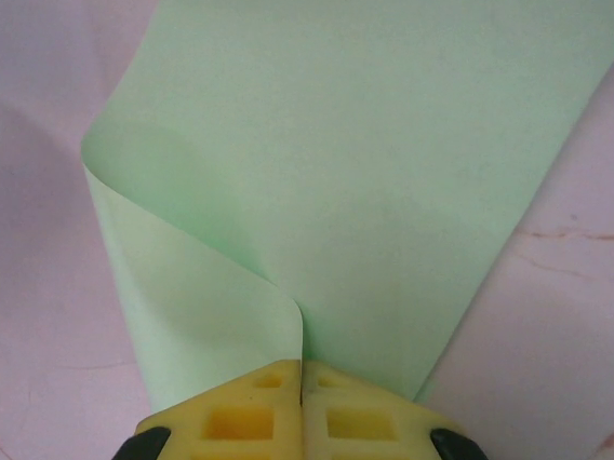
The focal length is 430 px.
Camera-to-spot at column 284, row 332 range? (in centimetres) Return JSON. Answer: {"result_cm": 9.5}
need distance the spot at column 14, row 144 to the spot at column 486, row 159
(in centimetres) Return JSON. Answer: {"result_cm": 14.3}
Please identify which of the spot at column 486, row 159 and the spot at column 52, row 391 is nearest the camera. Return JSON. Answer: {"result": "spot at column 486, row 159"}
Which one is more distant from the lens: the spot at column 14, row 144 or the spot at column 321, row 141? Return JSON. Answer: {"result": "spot at column 14, row 144"}
